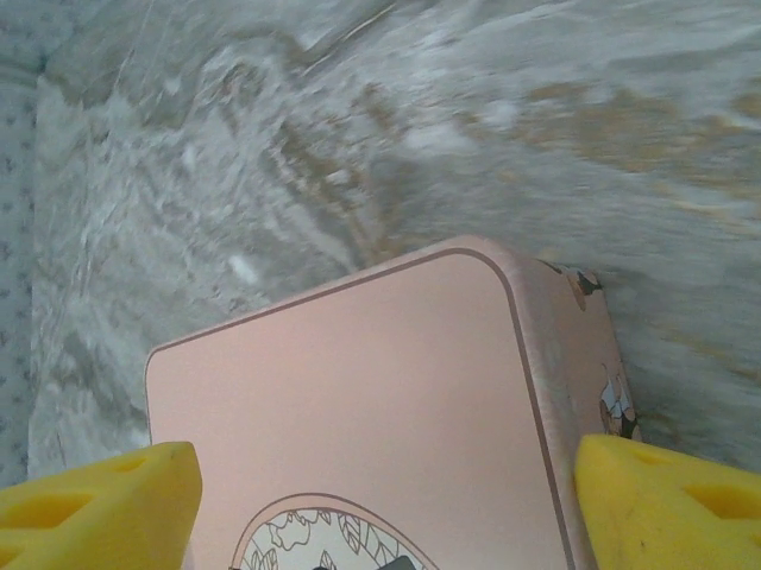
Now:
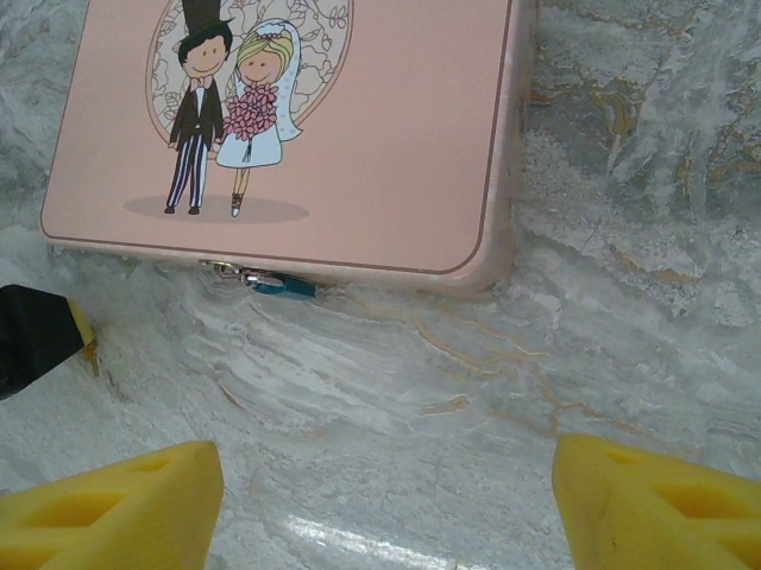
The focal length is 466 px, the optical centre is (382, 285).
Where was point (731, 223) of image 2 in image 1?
out of view
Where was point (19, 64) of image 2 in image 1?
[102, 279]
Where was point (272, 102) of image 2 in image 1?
out of view
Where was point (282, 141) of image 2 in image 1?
out of view
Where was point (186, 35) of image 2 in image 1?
hidden
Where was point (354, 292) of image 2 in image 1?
out of view
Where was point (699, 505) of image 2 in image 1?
on the gripper
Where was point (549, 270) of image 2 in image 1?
out of view
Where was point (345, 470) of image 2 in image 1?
out of view
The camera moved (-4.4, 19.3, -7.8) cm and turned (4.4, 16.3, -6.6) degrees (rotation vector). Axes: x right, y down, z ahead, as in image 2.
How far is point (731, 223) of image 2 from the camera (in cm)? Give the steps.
Match in image 1: out of view, so can't triangulate
Estimated depth ≈ 20.7 cm
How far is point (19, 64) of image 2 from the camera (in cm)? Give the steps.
Match in image 1: (102, 279)
Lens distortion: small
With the camera's turn undone = (102, 279) rotated by (-4.4, -16.3, 6.6) degrees = (-121, 269)
Shift in y = 269 − 64 = 205 px
Pixels from centre = 269 − 285 = -16 px
Depth = (focal length × move down − pixels from centre × move ahead) / shift = (466 × 19.3 − (-16) × (-7.8)) / 205 = (8993.8 − 124.8) / 205 = 8869 / 205 = 43.3 cm
